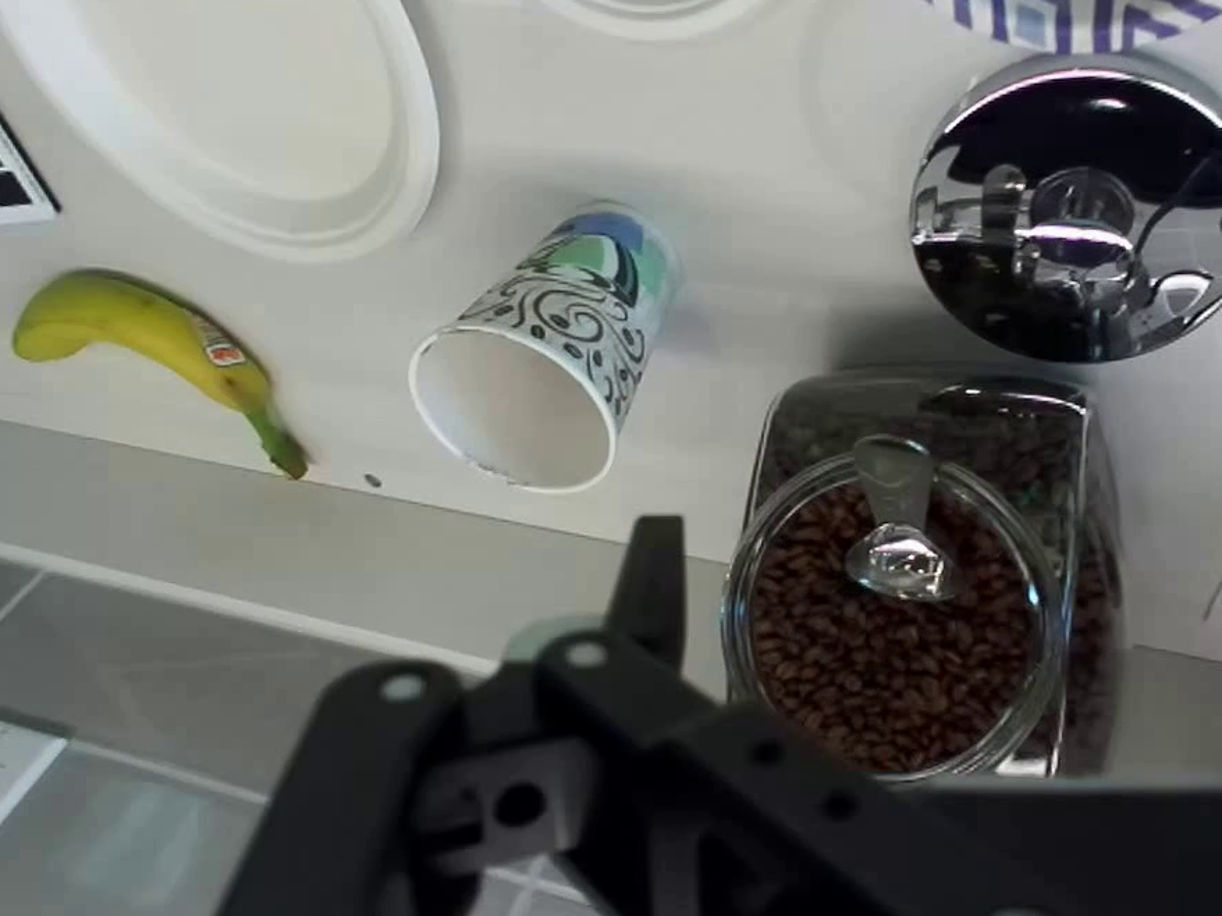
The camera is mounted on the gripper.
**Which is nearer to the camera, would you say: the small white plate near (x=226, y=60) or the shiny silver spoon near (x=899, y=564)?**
the shiny silver spoon

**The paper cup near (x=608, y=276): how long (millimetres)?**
127 mm

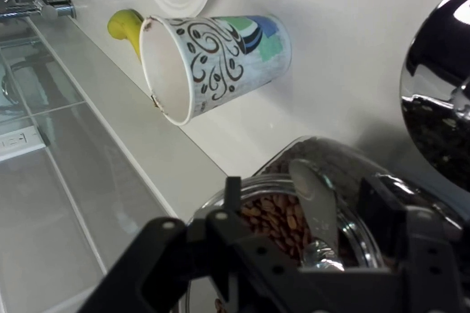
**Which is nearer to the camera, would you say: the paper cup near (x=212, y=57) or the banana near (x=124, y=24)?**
the paper cup

